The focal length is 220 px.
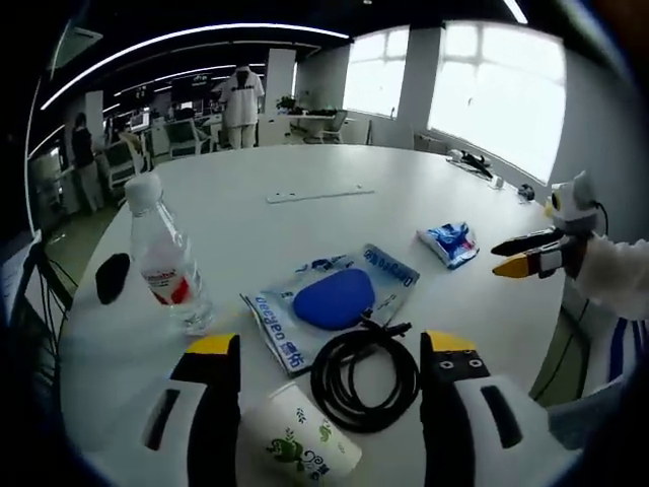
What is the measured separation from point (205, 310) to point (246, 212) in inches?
10.38

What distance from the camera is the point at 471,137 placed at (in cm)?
194.1

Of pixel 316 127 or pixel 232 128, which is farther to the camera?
pixel 316 127

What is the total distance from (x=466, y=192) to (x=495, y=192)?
36.9cm

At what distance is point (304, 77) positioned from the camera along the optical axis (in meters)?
5.23

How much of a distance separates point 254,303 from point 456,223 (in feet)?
1.63

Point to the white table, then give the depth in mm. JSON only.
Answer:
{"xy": [335, 172], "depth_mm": 664}

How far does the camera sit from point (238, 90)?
183.5cm

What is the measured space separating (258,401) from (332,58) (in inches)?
233.90

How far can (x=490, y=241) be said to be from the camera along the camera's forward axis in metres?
0.43

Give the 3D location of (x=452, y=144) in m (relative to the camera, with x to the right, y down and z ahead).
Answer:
(1.534, -1.219, 2.169)

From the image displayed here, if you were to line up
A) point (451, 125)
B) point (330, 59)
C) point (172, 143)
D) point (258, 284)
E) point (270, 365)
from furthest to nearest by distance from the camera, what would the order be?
point (330, 59) > point (451, 125) > point (172, 143) > point (258, 284) > point (270, 365)

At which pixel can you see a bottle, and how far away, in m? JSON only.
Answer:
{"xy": [167, 266], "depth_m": 0.132}

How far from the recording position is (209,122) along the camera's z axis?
2.23 metres

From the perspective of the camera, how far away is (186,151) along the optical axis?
1938mm

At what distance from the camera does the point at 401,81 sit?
8.546 ft

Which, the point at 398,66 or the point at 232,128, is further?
the point at 398,66

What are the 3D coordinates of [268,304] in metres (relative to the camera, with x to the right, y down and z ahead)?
(-0.070, 0.071, 0.227)

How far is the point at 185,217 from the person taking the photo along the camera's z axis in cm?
37.8
